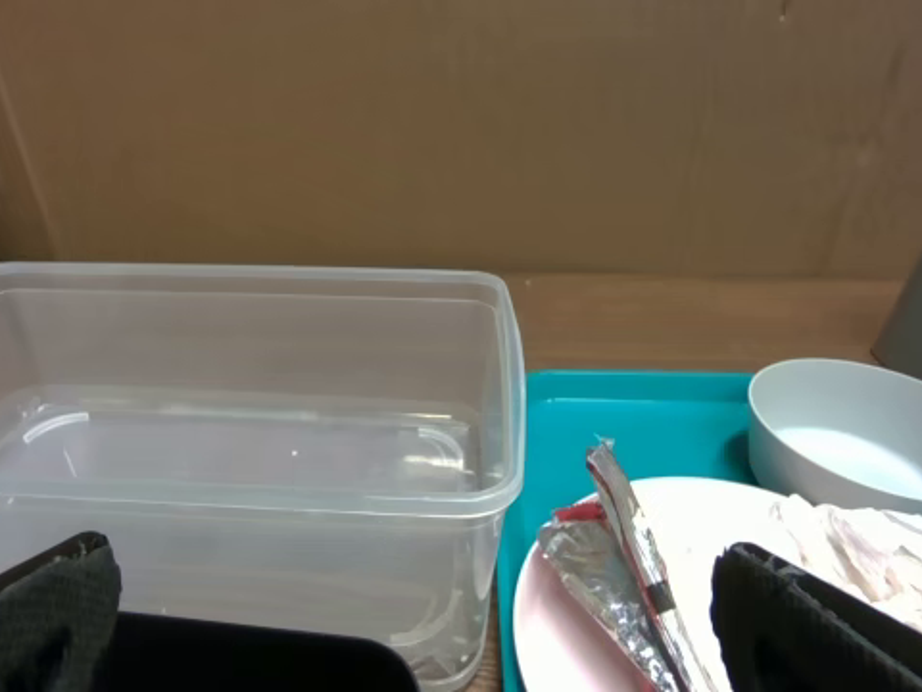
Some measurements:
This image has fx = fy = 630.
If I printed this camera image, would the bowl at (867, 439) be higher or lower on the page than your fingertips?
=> Higher
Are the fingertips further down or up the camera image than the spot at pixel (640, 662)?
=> Up
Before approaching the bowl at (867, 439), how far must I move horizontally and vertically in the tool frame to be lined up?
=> Right 10.1 inches; down 5.2 inches
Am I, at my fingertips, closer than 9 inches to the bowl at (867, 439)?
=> No
